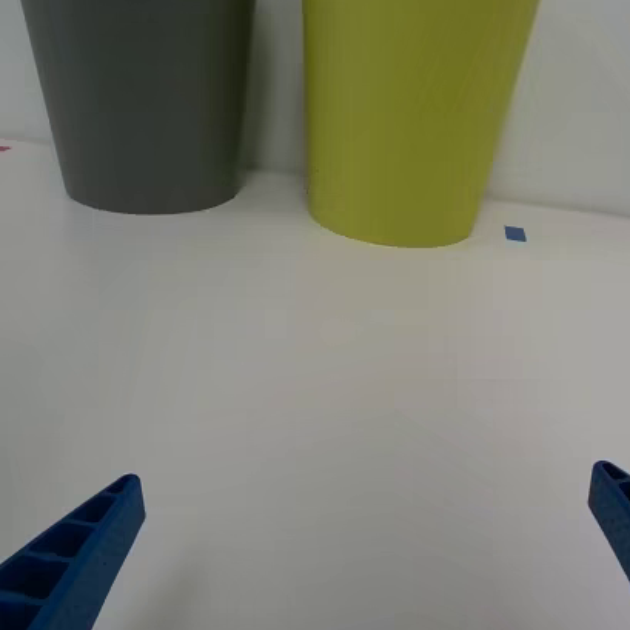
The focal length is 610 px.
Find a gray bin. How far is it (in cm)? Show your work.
Location: (142, 48)
Edges: (32, 46), (245, 68)
Apparent span = √((245 − 32)² + (68 − 46)²) = 214 px
Actual span ≈ 16.5 cm
Depth = focal length × actual span ÷ apparent span = 610 × 16.5 ÷ 214 = 47.0 cm
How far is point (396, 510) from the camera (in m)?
0.251
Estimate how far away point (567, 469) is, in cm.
28.5
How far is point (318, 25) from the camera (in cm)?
45.7
